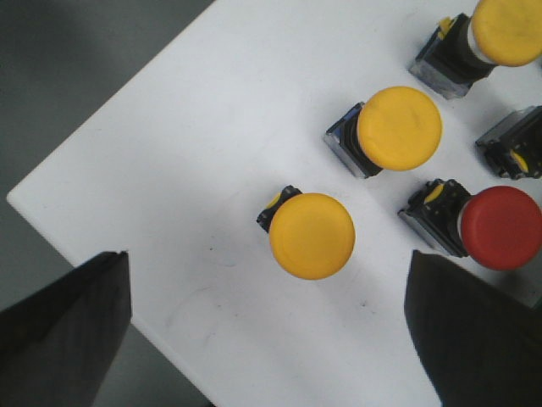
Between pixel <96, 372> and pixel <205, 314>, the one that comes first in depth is pixel <96, 372>.
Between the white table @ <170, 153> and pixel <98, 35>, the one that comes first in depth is the white table @ <170, 153>.
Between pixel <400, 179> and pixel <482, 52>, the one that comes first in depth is pixel <482, 52>.
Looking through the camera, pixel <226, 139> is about 0.255 m away.
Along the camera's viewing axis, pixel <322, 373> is 0.258 m out.
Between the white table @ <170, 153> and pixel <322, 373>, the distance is 0.164 m.
